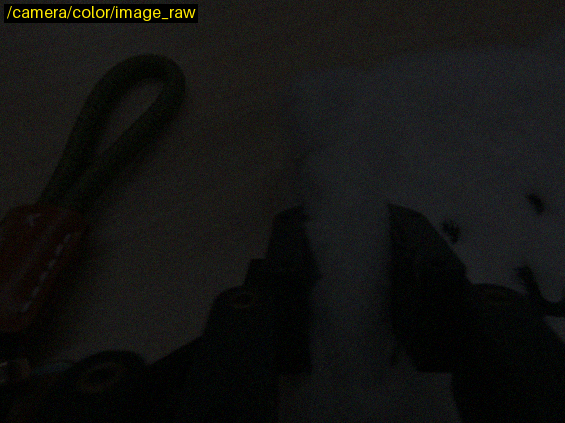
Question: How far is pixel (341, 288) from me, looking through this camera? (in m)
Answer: 0.090 m

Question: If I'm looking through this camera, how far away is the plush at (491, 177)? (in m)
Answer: 0.123 m

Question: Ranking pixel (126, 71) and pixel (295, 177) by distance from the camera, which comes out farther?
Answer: pixel (126, 71)

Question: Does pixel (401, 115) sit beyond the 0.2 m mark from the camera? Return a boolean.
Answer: false

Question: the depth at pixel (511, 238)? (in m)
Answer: 0.108 m

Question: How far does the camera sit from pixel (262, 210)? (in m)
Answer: 0.122 m

